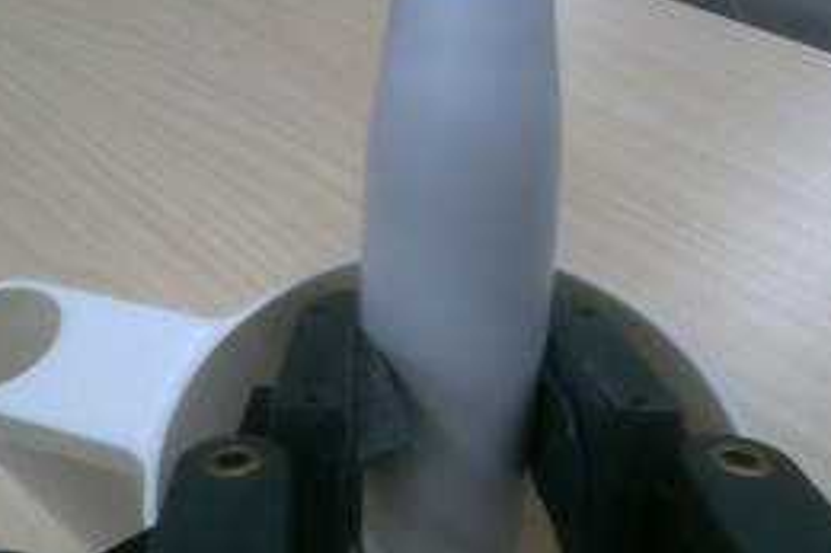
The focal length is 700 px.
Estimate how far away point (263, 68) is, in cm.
33.9
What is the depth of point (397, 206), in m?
0.080
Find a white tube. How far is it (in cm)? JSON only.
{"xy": [461, 158], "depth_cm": 7.5}
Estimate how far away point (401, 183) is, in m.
0.079
